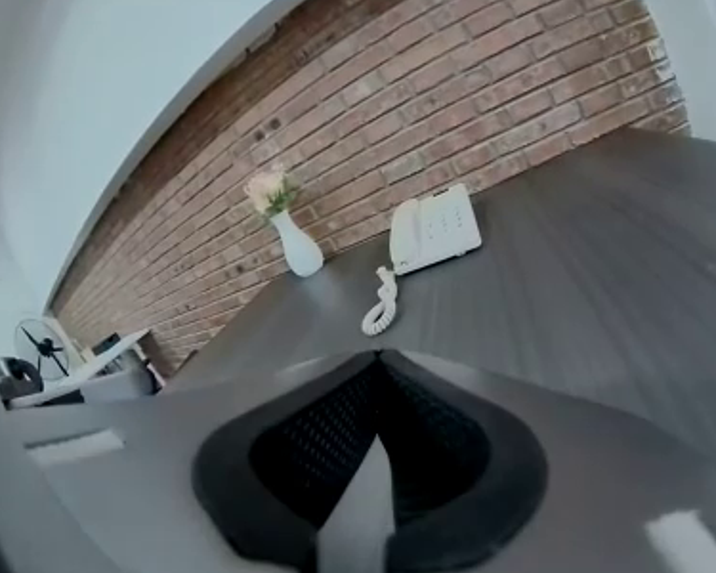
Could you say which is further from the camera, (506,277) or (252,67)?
(252,67)

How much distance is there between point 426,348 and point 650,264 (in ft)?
0.919

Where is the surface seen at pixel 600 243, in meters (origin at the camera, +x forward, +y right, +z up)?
(0.306, 0.318, 0.041)

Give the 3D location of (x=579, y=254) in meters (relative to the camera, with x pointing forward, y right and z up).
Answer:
(0.318, 0.289, 0.028)

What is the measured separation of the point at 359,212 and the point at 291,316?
38.6cm

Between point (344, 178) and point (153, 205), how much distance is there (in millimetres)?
983

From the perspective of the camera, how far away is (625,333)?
207 millimetres

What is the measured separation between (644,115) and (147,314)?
252.4 centimetres

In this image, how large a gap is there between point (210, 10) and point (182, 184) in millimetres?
697

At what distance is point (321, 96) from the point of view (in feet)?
2.348

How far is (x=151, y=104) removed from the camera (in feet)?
2.424

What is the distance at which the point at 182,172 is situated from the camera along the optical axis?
1024 mm

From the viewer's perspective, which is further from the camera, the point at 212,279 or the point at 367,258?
the point at 212,279

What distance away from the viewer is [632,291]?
0.228 metres

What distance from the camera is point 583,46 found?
1.418 feet

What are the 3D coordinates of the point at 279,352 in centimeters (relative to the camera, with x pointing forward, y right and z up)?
(57.3, -15.2, -13.1)

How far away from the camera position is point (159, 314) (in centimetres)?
163.0

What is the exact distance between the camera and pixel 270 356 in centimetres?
58.3

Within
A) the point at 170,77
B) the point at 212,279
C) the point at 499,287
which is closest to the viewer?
the point at 499,287

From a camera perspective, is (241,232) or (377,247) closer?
(377,247)

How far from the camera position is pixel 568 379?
0.219 m

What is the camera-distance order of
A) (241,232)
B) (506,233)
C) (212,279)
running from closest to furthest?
(506,233)
(241,232)
(212,279)

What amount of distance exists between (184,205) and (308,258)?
0.664m
